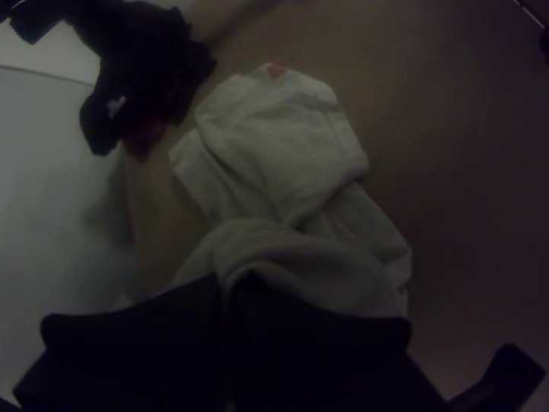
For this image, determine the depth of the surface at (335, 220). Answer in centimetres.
23.7 cm
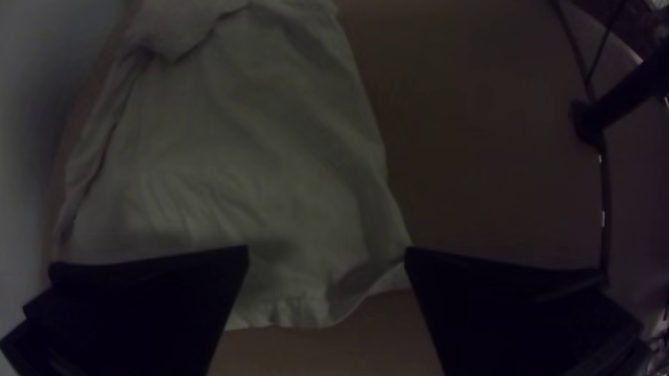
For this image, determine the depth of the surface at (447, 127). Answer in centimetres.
19.8 cm
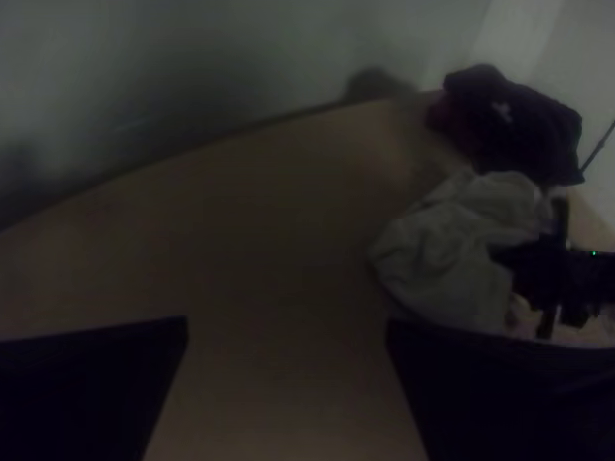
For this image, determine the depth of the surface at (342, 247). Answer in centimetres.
39.3 cm
